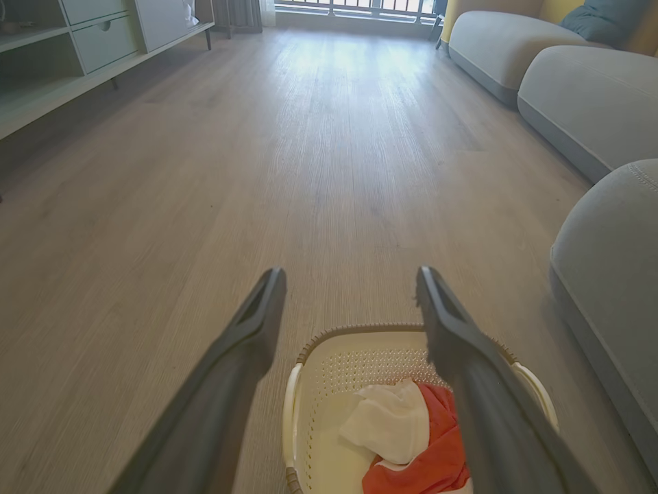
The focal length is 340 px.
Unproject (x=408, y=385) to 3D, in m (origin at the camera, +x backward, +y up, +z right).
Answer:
(-0.506, -0.209, 0.119)

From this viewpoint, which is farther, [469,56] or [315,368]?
[469,56]

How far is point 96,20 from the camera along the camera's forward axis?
1180 mm

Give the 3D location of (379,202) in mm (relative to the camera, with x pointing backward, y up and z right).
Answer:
(-972, 131, 146)

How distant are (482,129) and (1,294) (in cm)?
163.9

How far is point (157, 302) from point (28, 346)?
214mm

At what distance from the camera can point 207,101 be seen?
61.23 inches

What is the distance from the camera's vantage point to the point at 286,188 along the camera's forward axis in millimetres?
1021

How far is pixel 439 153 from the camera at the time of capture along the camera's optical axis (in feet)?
4.026

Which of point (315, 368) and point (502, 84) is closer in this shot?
point (315, 368)

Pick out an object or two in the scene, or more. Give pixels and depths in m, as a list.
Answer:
- basket (335, 363): 0.486 m

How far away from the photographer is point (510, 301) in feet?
2.296

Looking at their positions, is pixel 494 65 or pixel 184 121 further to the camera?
pixel 494 65

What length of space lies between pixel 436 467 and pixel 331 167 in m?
0.900

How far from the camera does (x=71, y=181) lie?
1026 millimetres

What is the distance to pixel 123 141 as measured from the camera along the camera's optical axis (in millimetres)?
1229

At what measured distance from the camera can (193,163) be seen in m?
1.119

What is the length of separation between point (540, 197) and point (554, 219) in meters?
0.126
